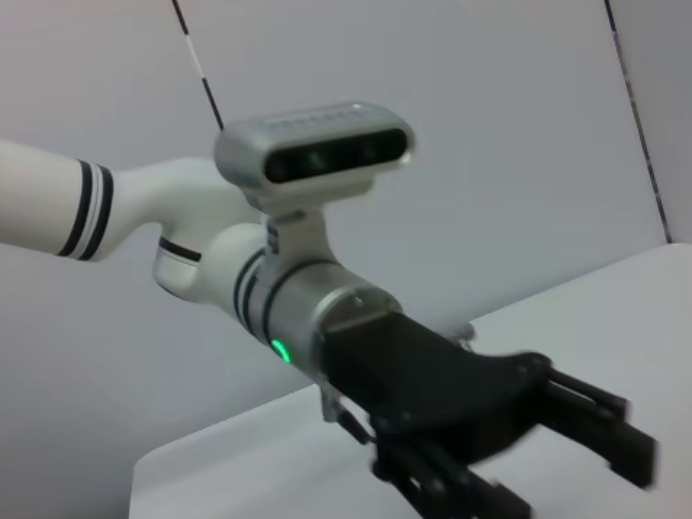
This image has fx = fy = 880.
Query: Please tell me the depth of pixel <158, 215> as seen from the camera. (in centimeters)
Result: 53.3 centimeters
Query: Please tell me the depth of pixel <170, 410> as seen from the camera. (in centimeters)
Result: 89.2 centimeters
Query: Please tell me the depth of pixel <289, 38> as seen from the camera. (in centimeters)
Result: 85.9 centimeters
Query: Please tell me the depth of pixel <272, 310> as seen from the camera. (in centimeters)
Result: 45.6 centimeters
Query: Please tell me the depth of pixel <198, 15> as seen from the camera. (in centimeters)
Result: 84.1 centimeters
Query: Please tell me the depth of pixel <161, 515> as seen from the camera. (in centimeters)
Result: 70.7 centimeters
